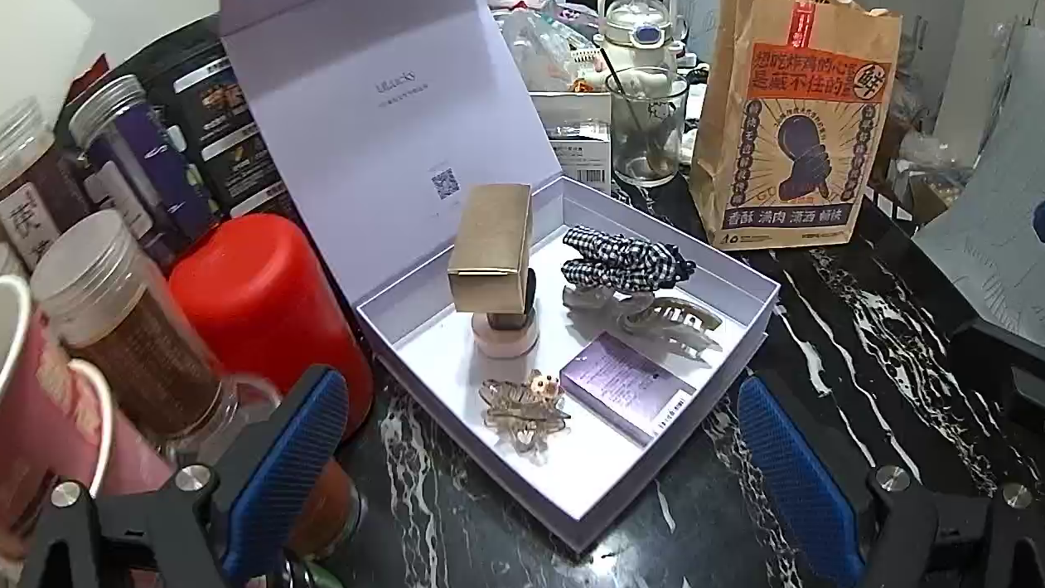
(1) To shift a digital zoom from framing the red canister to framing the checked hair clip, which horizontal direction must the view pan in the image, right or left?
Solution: Right
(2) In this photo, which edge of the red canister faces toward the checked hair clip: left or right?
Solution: Right
